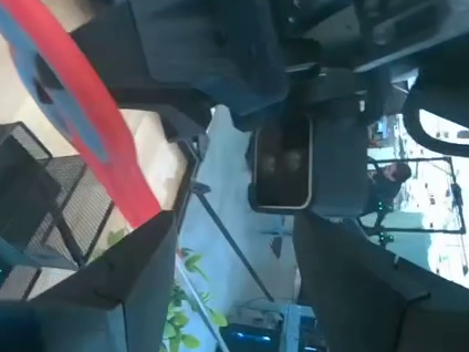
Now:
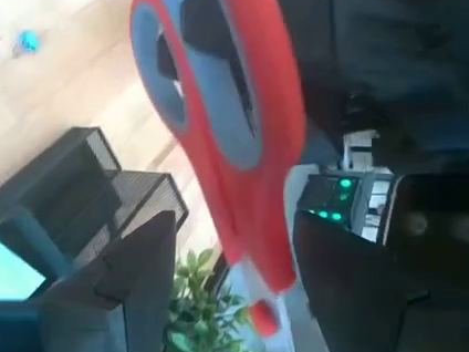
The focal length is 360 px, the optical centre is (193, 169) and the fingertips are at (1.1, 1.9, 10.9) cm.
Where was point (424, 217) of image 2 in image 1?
[273, 157]
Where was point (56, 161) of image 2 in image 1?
out of view
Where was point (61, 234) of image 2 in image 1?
[6, 227]
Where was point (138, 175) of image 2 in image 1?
[71, 159]
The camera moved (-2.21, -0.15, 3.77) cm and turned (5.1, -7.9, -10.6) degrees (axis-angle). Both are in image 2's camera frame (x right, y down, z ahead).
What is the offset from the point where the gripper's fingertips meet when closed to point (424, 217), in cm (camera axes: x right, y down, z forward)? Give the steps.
Match in image 1: (273, 157)
Lens distortion: small
Without the rotation = (273, 157) rotated by (-5.1, 7.9, 10.6) degrees = (325, 209)
Disparity in x = 325 - 424 = -99 px
Pixels from centre = 325 - 193 = 132 px
Depth = (focal length · move right - pixels from centre · move ahead) / disparity = (360 · (-2.21) - 132 · 3.77) / (-99) = (-795.6 - 497.64) / (-99) = -1293.24 / (-99) = 13.1 cm
Right of the camera = (x - centre x) · depth / focal length = (424 - 193) · 13.1 / 360 = 8.4 cm
Down from the camera = (y - centre y) · depth / focal length = (217 - 169) · 13.1 / 360 = 1.7 cm
Offset = (right, down, depth) - fingertips = (8.4, 1.7, 13.1) - (1.1, 1.9, 10.9) = (7.3, -0.2, 2.2) cm
Between the fingers? no
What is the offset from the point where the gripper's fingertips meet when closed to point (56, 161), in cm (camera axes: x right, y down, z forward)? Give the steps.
Match in image 1: out of view, so can't triangulate
Depth ≈ 32.2 cm
Right of the camera = (x - centre x) · depth / focal length = (56 - 193) · 32.2 / 360 = -12.3 cm
Down from the camera = (y - centre y) · depth / focal length = (161 - 169) · 32.2 / 360 = -0.7 cm
Offset = (right, down, depth) - fingertips = (-12.3, -0.7, 32.2) - (1.1, 1.9, 10.9) = (-13.4, -2.6, 21.3) cm
Between the fingers? no
